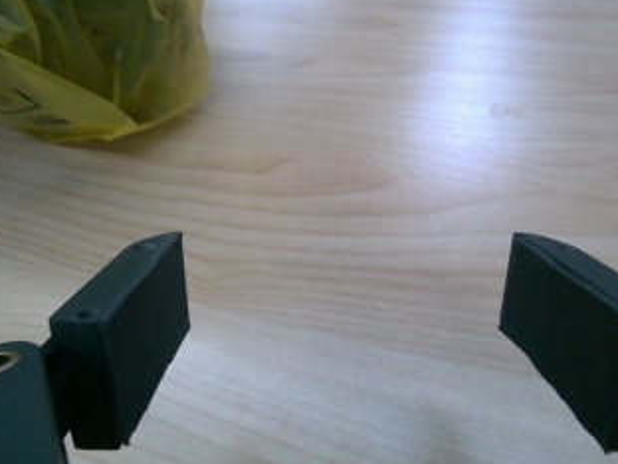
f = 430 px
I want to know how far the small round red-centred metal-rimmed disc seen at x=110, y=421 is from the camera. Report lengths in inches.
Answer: no small round red-centred metal-rimmed disc in this image
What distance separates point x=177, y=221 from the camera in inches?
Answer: 7.3in
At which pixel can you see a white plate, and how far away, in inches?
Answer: not in this picture
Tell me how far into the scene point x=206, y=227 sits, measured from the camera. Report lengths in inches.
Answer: 7.2in
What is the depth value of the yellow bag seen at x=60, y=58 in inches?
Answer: 7.0in
